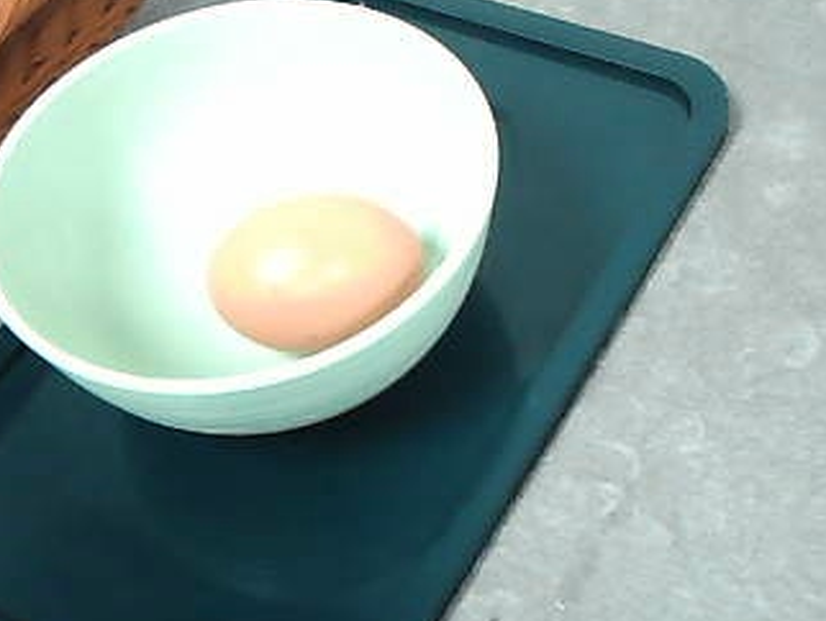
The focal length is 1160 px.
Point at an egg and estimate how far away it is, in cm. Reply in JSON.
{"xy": [314, 268], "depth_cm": 30.0}
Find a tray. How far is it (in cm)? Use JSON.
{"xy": [221, 601], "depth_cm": 29.9}
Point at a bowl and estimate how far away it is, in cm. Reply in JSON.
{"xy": [239, 106], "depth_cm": 33.9}
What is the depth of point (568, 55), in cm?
38.7
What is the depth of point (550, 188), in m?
0.360
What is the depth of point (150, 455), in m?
0.325
